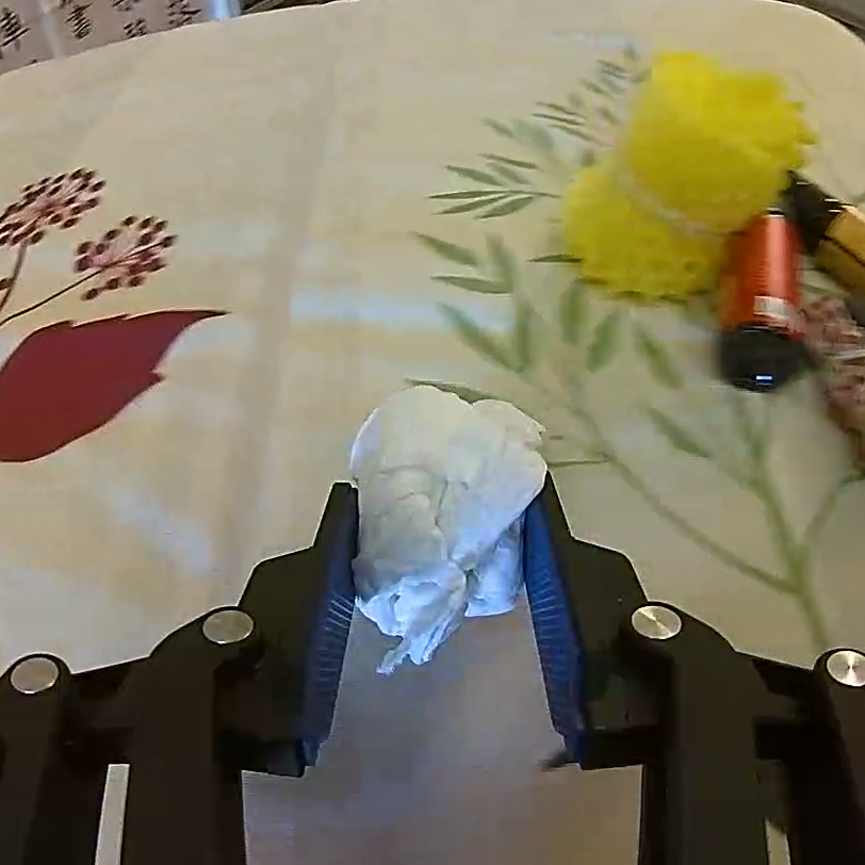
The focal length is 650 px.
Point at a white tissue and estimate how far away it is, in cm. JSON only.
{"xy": [444, 472], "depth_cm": 10.5}
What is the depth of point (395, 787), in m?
0.103
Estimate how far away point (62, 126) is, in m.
0.288
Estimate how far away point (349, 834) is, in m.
0.096
